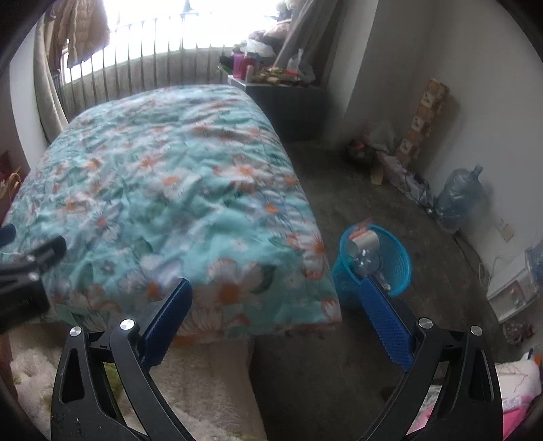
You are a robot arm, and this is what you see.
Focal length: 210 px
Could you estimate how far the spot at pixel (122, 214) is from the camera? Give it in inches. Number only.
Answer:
8.1
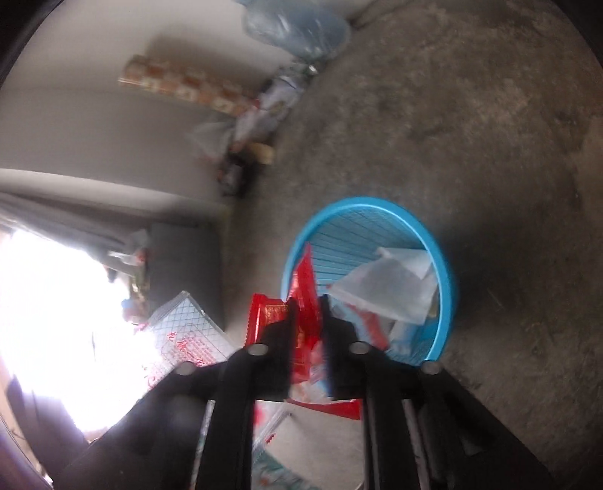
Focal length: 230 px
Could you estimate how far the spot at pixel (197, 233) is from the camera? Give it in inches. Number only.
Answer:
48.3
